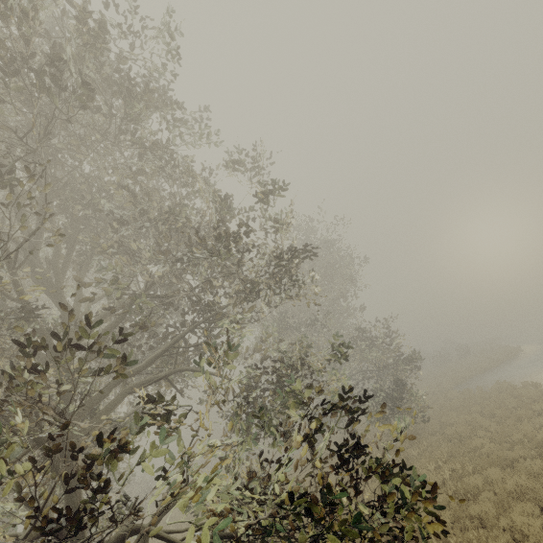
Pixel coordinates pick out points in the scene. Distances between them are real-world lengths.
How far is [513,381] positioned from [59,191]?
28238 millimetres

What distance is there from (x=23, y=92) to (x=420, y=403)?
64.0 ft

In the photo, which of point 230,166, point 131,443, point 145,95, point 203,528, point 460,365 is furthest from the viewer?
point 460,365

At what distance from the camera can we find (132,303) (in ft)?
24.8

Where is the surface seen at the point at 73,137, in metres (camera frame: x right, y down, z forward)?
(-4.75, -3.18, 7.32)

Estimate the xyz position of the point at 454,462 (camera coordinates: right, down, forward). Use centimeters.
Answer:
(720, 759, 1207)

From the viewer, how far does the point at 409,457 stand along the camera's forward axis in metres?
14.3

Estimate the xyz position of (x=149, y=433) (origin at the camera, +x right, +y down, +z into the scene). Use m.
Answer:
(-1.41, 1.85, 3.39)

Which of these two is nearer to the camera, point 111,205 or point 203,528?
point 203,528

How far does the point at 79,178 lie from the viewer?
7.77 m

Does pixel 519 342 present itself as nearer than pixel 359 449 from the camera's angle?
No

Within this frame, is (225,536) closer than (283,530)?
No

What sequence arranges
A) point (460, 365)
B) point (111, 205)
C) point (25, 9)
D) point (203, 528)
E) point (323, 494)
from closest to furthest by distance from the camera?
point (203, 528), point (323, 494), point (25, 9), point (111, 205), point (460, 365)

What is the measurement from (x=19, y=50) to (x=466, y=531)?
13612 millimetres

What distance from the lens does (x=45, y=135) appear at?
5.36m

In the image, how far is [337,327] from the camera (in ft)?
78.6

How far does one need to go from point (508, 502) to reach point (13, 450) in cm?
1149

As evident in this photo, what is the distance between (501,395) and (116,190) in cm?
2139

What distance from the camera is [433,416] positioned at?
19353 mm

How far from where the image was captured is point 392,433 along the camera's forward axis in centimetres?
489

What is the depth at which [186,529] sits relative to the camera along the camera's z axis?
178 inches
